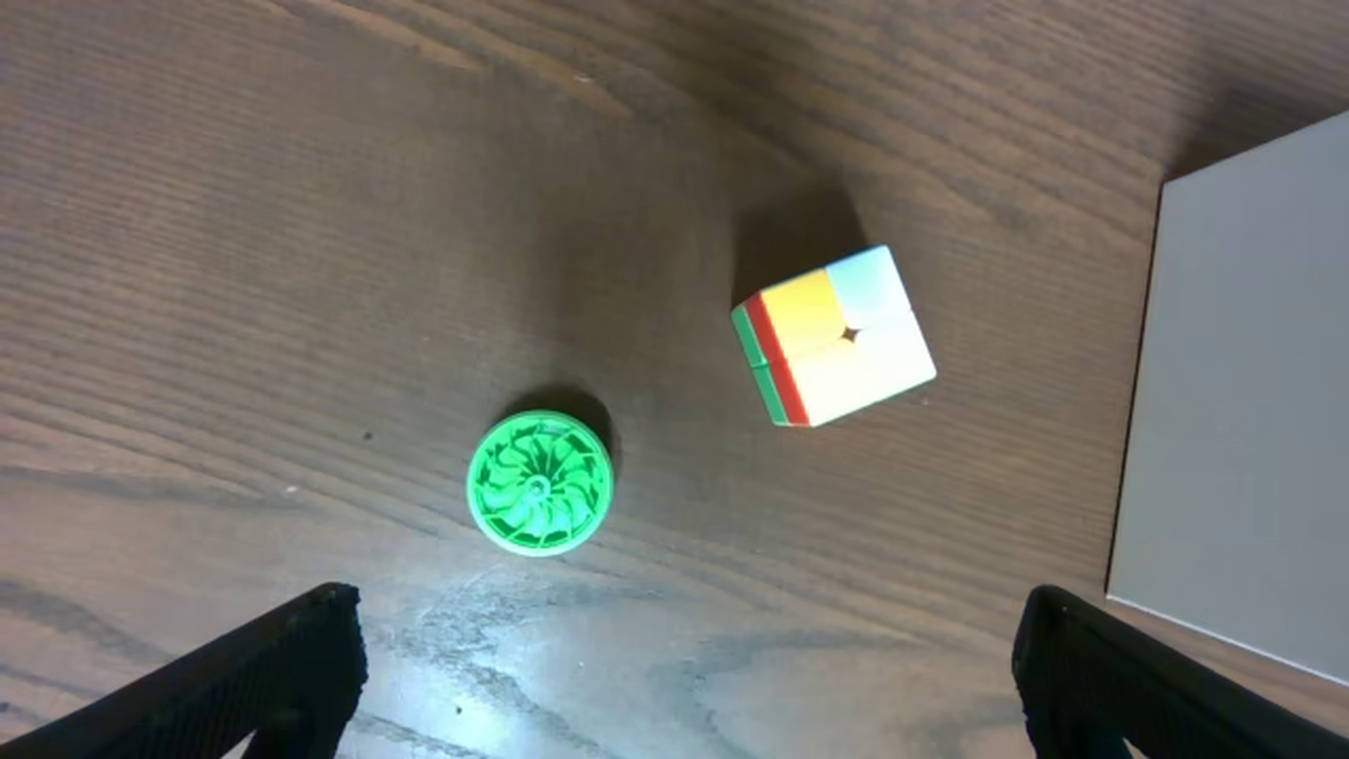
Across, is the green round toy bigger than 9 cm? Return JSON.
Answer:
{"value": false}
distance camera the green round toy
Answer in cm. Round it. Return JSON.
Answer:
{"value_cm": 24}
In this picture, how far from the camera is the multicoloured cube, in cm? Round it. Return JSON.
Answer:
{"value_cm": 23}
